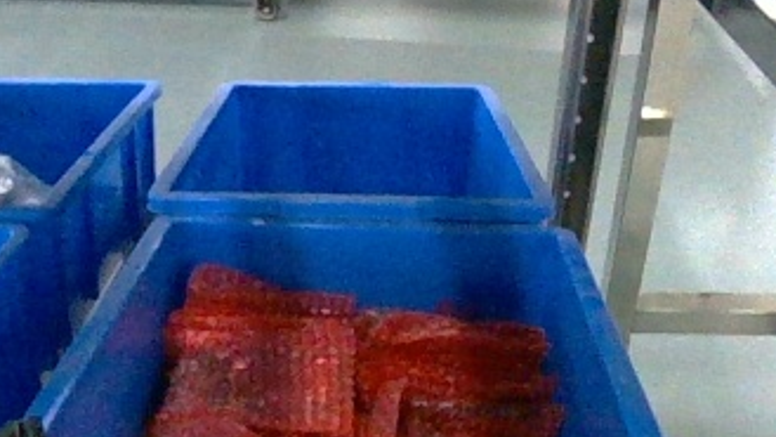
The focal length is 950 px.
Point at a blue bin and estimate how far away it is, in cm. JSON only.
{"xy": [291, 152], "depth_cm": 124.1}
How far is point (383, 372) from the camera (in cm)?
69.9
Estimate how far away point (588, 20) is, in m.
0.977
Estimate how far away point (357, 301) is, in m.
0.807
